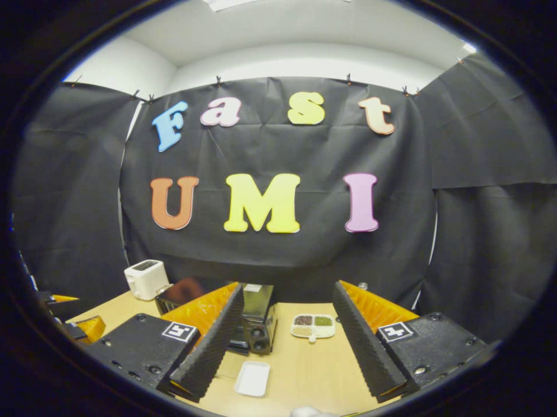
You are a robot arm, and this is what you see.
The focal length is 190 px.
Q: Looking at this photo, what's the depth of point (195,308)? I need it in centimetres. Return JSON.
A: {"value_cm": 9.7}
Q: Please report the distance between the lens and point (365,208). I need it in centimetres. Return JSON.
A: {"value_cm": 72.2}
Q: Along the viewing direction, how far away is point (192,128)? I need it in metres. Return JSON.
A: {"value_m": 0.812}
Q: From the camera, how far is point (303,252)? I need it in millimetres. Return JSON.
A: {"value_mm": 745}
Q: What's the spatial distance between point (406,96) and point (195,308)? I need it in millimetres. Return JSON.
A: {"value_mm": 1363}
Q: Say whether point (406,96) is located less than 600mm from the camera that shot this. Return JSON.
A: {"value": false}
